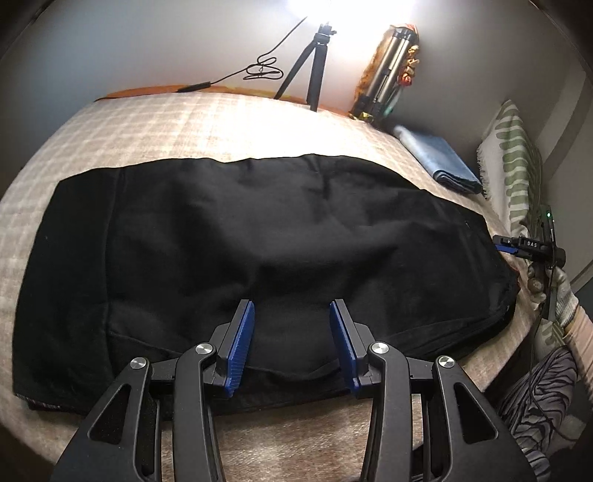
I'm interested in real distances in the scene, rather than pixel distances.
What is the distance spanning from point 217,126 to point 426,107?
24.16 inches

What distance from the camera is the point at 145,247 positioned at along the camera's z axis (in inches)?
5.08

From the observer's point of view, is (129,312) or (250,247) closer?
(129,312)

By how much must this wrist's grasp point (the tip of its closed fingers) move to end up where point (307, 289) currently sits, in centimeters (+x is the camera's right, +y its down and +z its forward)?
(1.0, -0.8, 1.6)

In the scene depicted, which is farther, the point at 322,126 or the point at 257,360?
the point at 322,126

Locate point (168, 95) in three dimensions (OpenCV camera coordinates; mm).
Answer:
(-236, -290, 317)

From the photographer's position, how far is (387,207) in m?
0.242

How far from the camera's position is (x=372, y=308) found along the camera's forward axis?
6.11 inches

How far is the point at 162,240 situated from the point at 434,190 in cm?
43.3

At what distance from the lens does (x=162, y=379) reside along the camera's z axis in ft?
0.198

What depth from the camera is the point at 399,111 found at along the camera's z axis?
0.517 meters

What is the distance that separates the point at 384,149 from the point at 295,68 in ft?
0.810

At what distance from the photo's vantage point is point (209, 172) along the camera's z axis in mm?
190

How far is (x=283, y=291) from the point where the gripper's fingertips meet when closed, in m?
0.014

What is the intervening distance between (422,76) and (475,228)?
0.450 metres

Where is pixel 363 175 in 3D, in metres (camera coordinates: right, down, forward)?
(0.088, -0.088, 0.263)

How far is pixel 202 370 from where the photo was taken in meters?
0.066

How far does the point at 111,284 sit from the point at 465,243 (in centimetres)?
40.1

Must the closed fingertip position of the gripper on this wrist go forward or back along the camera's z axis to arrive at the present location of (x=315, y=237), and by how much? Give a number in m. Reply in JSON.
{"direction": "forward", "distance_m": 0.044}

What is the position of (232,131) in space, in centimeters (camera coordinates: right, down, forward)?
(-7.9, -15.4, 26.8)

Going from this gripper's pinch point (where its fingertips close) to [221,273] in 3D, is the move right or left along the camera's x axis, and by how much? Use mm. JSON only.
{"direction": "left", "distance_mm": 43}

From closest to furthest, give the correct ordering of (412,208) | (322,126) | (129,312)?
(129,312)
(412,208)
(322,126)

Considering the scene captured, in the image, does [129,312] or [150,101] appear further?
[150,101]

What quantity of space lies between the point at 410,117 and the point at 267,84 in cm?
43.2

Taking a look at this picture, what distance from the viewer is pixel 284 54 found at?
34.4 centimetres

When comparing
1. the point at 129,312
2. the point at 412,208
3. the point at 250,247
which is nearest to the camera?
the point at 129,312

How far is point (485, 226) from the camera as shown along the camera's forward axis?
1.132ft
